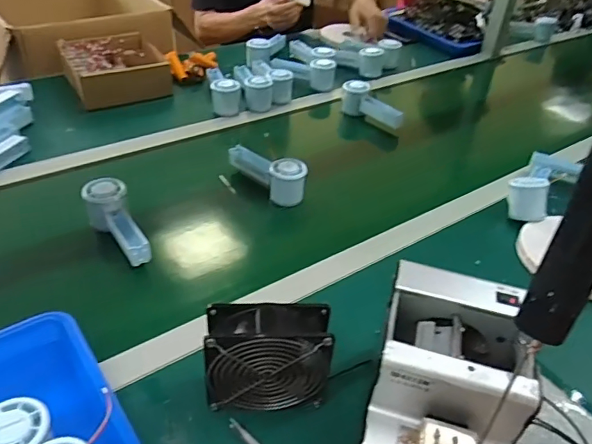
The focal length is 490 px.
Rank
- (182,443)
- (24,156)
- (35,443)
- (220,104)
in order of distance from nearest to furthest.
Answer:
(35,443) → (182,443) → (24,156) → (220,104)

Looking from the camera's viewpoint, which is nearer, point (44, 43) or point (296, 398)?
point (296, 398)

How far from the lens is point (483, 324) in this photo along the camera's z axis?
0.454 metres

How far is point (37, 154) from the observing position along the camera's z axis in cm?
85.8

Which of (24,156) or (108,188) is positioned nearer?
(108,188)

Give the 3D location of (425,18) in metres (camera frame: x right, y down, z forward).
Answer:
(0.396, -0.622, 1.519)

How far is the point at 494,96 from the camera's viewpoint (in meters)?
1.823

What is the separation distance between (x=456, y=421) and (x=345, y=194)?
0.696 m

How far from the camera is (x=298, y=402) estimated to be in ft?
1.622

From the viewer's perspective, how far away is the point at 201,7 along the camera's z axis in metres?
1.560

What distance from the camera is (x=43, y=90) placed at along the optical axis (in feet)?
3.338

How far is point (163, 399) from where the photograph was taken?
509 millimetres

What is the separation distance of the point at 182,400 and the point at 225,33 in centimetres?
113.2

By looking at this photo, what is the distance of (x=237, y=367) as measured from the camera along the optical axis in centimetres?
46.3

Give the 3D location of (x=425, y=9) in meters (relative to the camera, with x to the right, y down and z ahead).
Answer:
(0.399, -0.653, 1.521)

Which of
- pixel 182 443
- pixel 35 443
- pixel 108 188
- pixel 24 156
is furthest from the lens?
pixel 24 156

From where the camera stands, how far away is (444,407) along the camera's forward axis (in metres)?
0.423

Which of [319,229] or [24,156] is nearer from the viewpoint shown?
[24,156]

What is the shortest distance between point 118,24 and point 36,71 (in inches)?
8.05

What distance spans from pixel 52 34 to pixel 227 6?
63.7 centimetres

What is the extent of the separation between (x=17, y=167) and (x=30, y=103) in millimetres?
204

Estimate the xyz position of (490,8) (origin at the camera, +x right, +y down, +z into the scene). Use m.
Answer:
(0.595, -0.651, 1.514)

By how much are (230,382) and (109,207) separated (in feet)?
1.100
